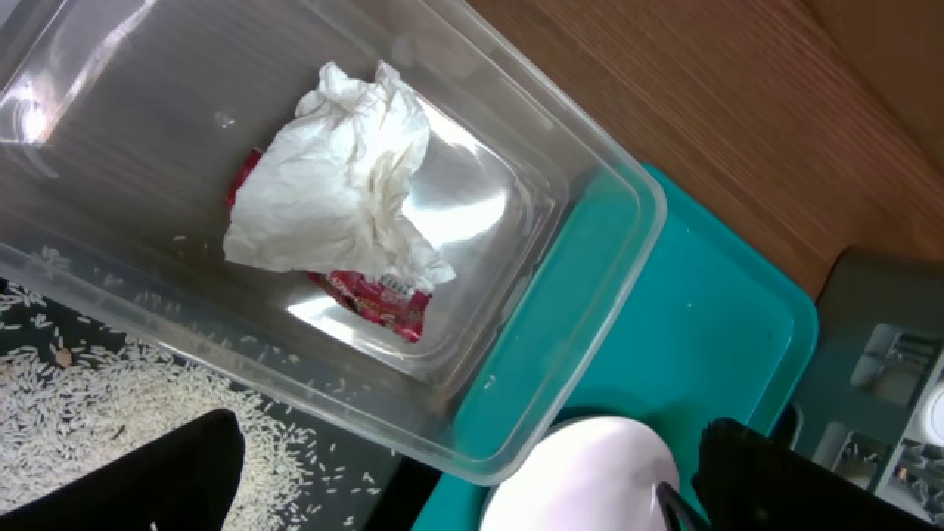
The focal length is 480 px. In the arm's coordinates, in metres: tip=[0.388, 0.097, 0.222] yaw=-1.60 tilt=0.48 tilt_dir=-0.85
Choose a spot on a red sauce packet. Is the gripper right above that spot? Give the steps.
Red sauce packet: pixel (391, 304)
Where the gripper would land: (355, 284)
Gap right in the picture ≈ 0.020 m
Gap up in the picture ≈ -0.014 m
Picture right, in the arm's axes = (cos(yaw), sin(yaw)) = (cos(-1.60), sin(-1.60)) = (-0.029, -1.000)
Picture up, in the arm's axes = (-sin(yaw), cos(yaw)) = (1.000, -0.029)
Move = gap right × picture right + gap up × picture up = 0.020 × (-0.029, -1.000) + (-0.014) × (1.000, -0.029) = (-0.015, -0.020) m
New position = tip + move = (0.388, 0.097) + (-0.015, -0.020) = (0.373, 0.077) m
Length of the move = √((-0.015)² + (-0.020)²) = 0.025 m
Lined up (within 0.02 m)? 0.025 ≥ 0.02, so no
